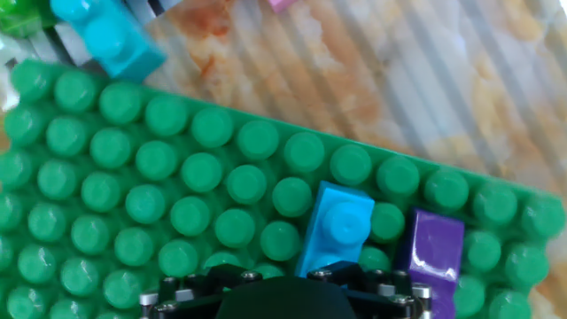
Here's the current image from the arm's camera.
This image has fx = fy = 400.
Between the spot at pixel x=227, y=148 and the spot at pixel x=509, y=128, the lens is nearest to the spot at pixel x=227, y=148.
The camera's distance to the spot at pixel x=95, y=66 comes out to 0.31 meters.
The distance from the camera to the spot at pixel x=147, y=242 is 0.25 meters.
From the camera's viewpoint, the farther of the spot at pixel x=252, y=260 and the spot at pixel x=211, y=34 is the spot at pixel x=211, y=34.
